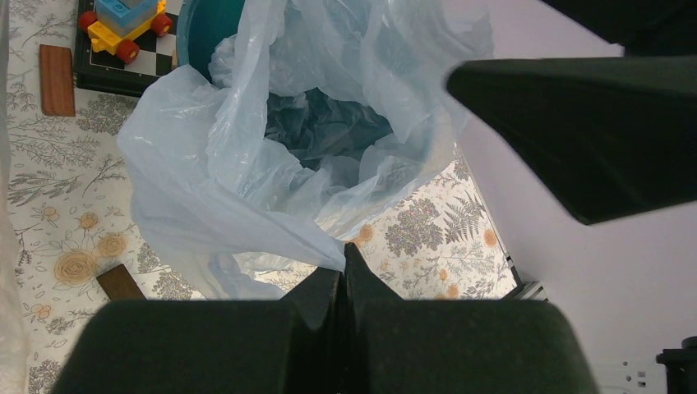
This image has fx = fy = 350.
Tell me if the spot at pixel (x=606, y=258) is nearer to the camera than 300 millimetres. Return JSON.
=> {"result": false}
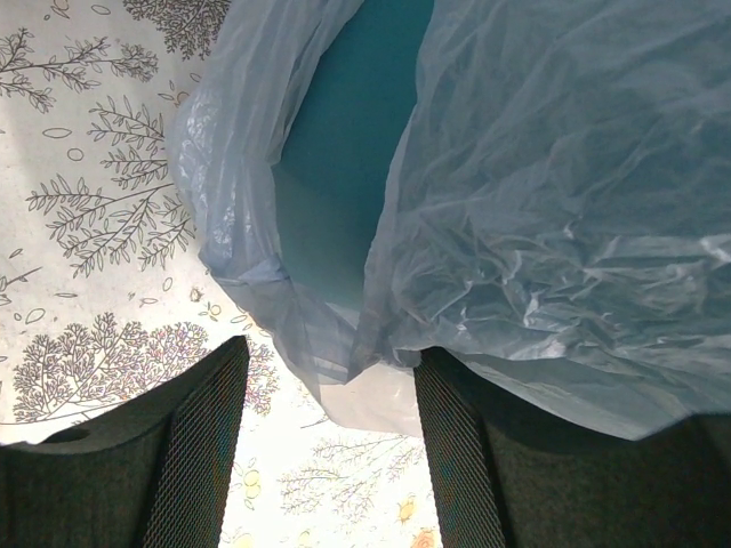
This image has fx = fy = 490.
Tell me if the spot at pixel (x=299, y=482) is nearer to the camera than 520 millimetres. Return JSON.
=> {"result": true}
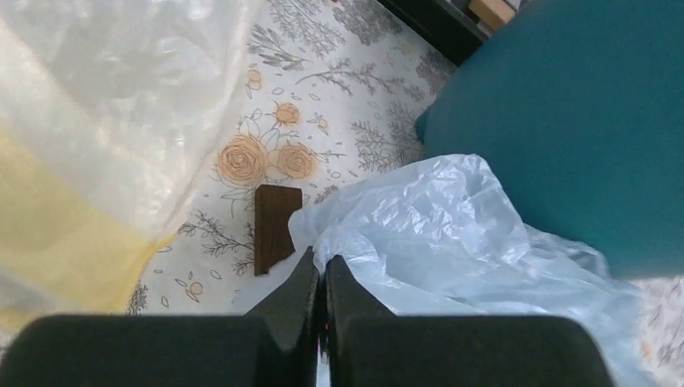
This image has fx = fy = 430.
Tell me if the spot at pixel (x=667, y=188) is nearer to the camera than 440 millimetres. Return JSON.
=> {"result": true}
